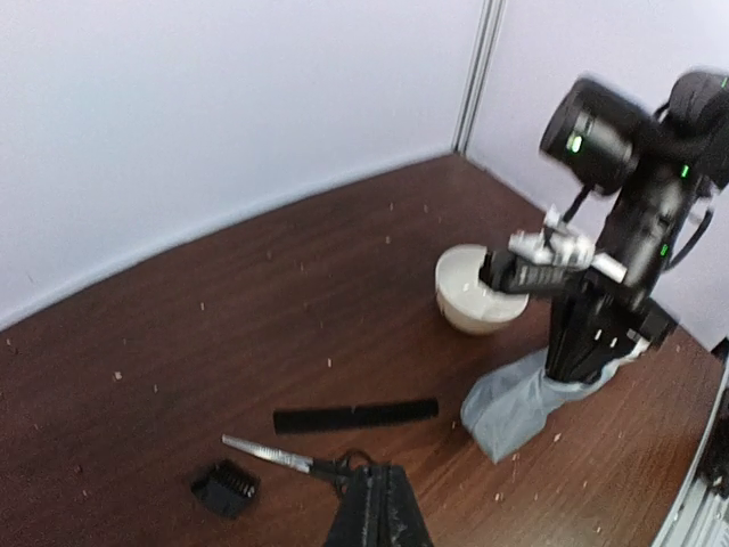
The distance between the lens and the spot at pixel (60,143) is 13 in.
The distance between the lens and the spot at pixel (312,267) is 20 in.
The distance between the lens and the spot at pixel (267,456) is 13 in.
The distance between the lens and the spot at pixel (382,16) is 20 in.
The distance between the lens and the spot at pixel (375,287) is 20 in.
